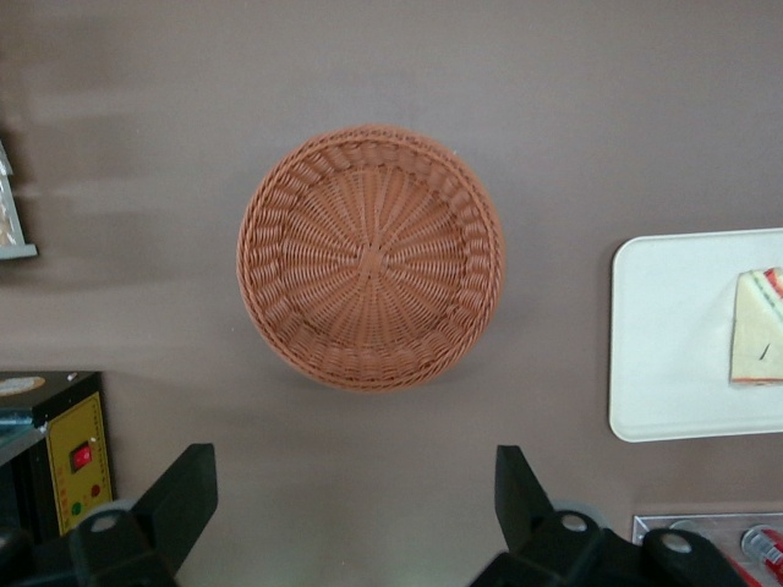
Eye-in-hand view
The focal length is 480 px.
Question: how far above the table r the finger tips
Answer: 16.6 inches.

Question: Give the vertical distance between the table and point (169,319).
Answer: 0.0 inches.

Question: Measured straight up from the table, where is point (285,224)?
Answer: 0.7 inches.

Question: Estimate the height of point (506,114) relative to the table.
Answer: 0.0 inches.

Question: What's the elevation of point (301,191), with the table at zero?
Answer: 0.8 inches.

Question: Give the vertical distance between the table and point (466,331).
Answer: 2.0 inches.

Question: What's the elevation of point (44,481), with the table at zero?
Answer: 4.3 inches.

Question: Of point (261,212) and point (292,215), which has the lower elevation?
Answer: Point (292,215).

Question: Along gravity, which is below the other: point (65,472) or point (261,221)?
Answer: Point (261,221).

